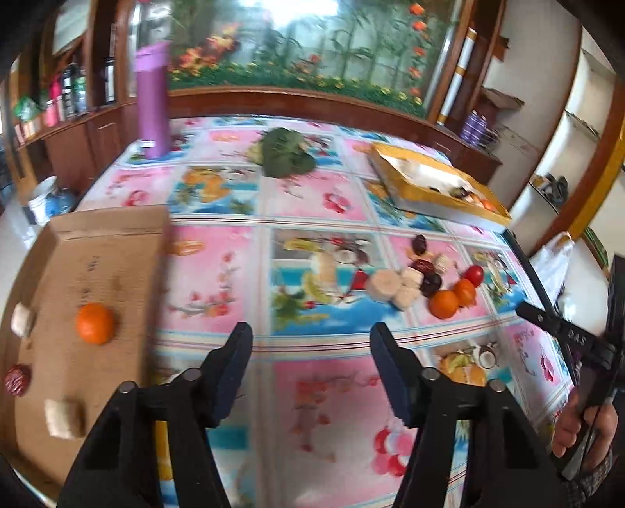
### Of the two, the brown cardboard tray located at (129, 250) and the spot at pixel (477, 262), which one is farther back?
The spot at pixel (477, 262)

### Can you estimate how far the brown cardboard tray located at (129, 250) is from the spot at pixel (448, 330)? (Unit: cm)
35.7 centimeters

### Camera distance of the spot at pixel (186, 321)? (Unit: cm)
18.1 centimeters

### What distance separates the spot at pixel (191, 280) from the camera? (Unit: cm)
20.7 centimeters

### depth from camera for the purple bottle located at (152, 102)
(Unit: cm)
26.6 centimeters

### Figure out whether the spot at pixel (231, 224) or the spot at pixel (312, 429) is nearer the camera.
The spot at pixel (312, 429)

